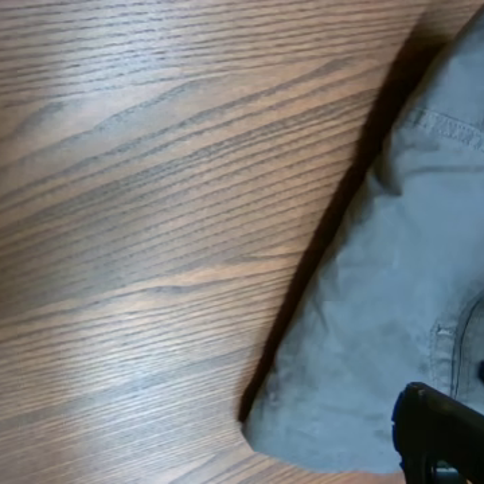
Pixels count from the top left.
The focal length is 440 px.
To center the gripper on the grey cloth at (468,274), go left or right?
right

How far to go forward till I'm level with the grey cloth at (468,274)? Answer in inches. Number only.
8.7

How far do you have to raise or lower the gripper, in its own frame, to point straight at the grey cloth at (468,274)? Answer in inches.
down: 3.8

